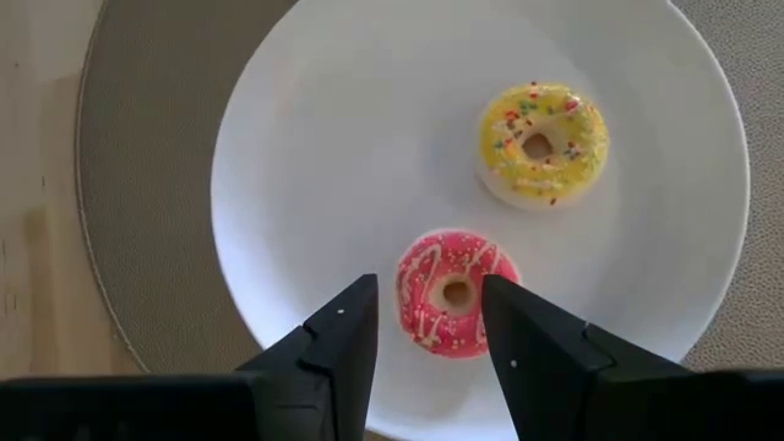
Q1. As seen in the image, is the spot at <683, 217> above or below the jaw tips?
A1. above

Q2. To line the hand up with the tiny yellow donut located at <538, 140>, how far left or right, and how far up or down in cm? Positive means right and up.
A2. [4.1, 3.2]

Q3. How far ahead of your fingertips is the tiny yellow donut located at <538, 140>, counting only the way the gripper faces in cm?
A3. 5.2

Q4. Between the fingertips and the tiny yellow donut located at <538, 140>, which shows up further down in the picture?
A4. the fingertips

